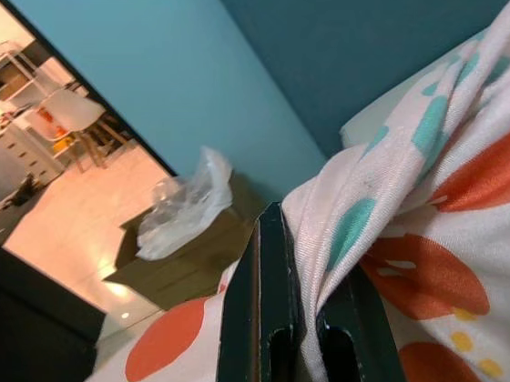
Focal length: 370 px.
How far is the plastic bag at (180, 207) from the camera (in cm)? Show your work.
True span ≈ 31.7 cm
Opposite edges: (137, 243), (230, 166)
Apparent span = √((230 − 137)² + (243 − 166)²) = 121 px
Distance from the camera = focal length × true span / apparent span = 370 × 31.7 / 121 = 96.9 cm
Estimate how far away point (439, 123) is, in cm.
7.7
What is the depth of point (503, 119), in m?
0.074
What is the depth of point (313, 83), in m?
0.874
